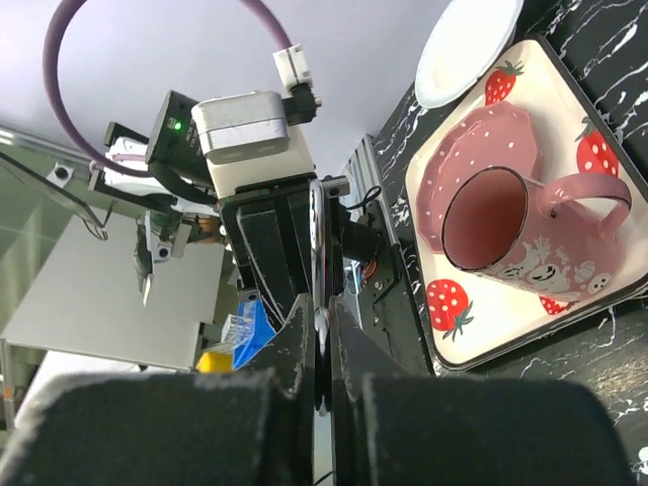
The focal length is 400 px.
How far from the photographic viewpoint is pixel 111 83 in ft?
2.511

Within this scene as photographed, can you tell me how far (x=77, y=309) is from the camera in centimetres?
212.5

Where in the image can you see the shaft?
[317,228]

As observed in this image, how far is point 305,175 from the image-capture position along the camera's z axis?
230 mm

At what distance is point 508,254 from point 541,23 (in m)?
0.370

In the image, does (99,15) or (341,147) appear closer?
(99,15)

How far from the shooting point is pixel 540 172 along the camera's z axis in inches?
16.04

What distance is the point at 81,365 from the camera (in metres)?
2.026

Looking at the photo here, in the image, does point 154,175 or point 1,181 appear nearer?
point 154,175

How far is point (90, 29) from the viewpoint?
2.270ft

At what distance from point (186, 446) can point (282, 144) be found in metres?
0.181

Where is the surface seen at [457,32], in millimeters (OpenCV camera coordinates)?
(197, -327, 599)

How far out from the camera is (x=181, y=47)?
0.719 metres

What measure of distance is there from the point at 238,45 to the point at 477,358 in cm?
65.8

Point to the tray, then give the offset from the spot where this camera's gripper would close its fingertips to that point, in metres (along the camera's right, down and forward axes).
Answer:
[537, 329], offset (0.193, 0.056, 0.211)

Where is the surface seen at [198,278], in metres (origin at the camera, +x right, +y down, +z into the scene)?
(-0.849, 0.208, 2.606)

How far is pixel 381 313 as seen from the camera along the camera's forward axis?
2.043 feet

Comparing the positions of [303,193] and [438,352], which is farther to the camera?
[438,352]

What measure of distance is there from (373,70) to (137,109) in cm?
48.5

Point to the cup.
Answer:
(511, 238)
